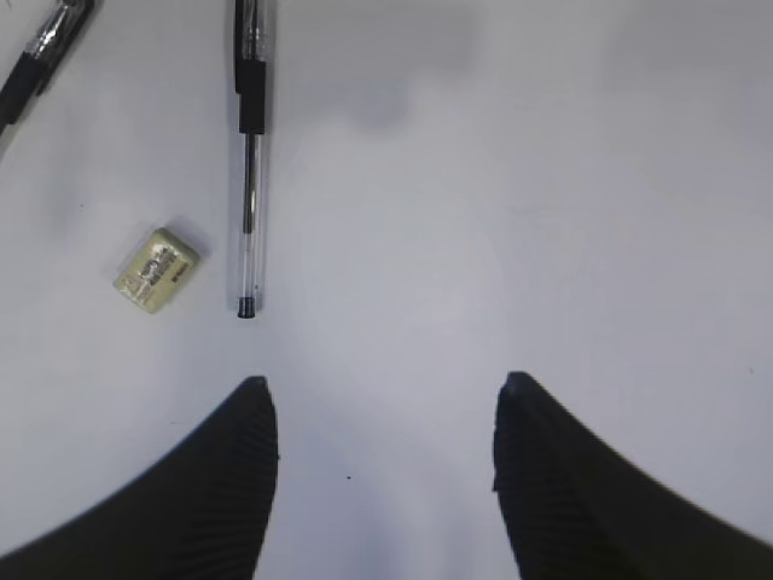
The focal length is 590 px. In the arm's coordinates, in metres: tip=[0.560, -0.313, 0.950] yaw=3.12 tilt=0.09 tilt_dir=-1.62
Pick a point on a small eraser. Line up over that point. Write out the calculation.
Small eraser: at (164, 262)
Where the gripper would land: (375, 210)
Gap right in the picture: about -0.092 m
Gap up in the picture: about -0.019 m
Picture right, in the arm's axes = (cos(yaw), sin(yaw)) = (cos(3.12), sin(3.12)) = (-1.000, 0.022)
Picture up, in the arm's axes = (-sin(yaw), cos(yaw)) = (-0.022, -1.000)
Move = gap right * picture right + gap up * picture up = -0.092 * (-1.000, 0.022) + (-0.019) * (-0.022, -1.000) = (0.092, 0.017) m
Goal = tip + move = (0.560, -0.313) + (0.092, 0.017) = (0.652, -0.296) m
Length of the move = sqrt(0.092^2 + 0.017^2) = 0.094 m
Lined up already (within 0.02 m)? 0.094 >= 0.02, so no
